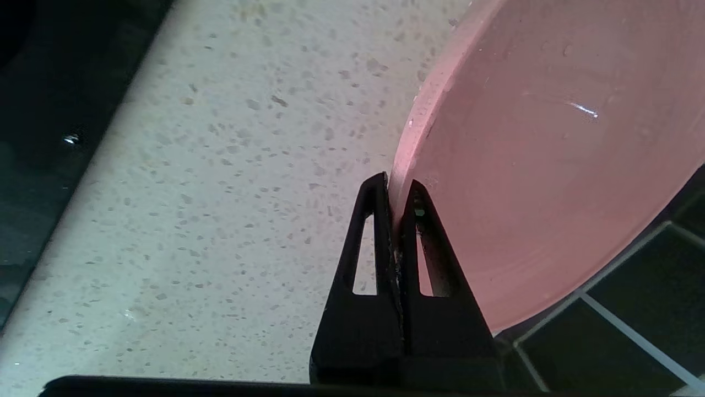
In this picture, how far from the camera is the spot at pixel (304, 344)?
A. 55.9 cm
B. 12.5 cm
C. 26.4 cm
C
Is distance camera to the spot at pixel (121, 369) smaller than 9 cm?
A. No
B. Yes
A
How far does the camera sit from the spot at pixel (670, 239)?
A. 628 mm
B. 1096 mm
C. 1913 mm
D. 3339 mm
A
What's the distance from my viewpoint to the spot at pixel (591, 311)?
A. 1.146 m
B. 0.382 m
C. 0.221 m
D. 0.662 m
D
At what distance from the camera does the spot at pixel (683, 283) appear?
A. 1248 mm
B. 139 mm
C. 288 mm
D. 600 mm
D
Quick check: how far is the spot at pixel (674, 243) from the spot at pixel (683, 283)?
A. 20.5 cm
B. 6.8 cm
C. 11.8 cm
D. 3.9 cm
B
